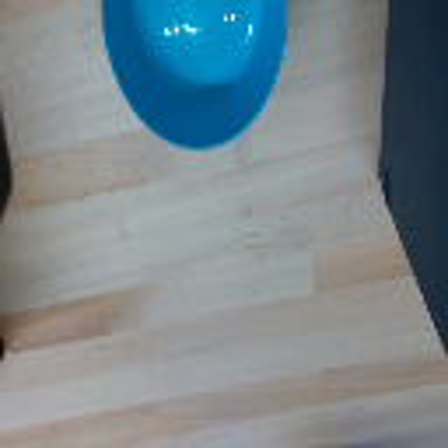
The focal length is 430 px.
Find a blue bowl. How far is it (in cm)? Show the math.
Location: (194, 61)
Endpoints: (117, 75), (274, 75)
Apparent size = 274 - 117 = 157 px
Real size ~ 11.3 cm
Depth = focal length * real size / apparent size = 430 * 11.3 / 157 = 30.9 cm
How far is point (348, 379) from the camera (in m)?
0.436
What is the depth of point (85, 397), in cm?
44.1
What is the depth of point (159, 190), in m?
0.367
